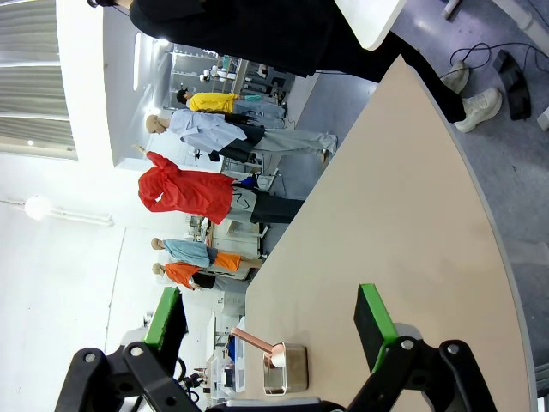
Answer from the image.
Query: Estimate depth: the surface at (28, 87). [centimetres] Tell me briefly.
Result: 329 cm from the camera.
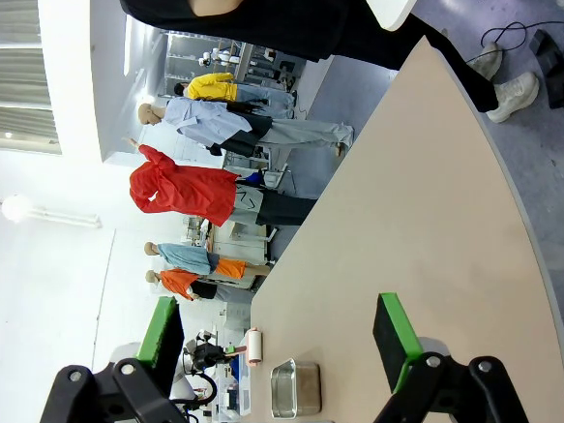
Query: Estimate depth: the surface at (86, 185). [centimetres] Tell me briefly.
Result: 484 cm from the camera.
